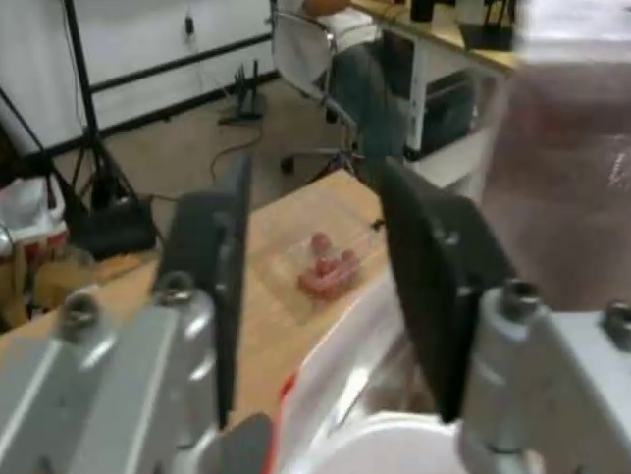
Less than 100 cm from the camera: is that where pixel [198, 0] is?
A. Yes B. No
B.
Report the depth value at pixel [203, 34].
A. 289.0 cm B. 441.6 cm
A.
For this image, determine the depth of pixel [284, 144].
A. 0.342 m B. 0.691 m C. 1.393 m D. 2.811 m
D.
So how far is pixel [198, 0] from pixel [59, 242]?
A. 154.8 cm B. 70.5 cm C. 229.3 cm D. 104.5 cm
A.
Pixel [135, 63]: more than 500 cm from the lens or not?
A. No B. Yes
A.
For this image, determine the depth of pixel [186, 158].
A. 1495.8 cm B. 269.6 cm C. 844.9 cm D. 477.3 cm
B.
